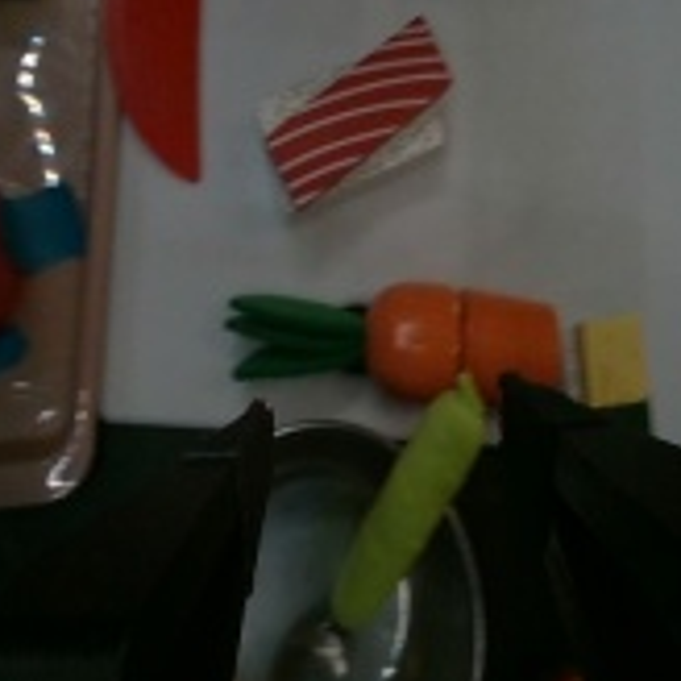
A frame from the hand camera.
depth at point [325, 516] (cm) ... 28.7
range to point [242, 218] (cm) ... 28.6
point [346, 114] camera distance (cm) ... 26.2
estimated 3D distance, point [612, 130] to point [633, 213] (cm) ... 3.2
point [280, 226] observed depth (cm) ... 28.7
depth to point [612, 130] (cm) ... 30.5
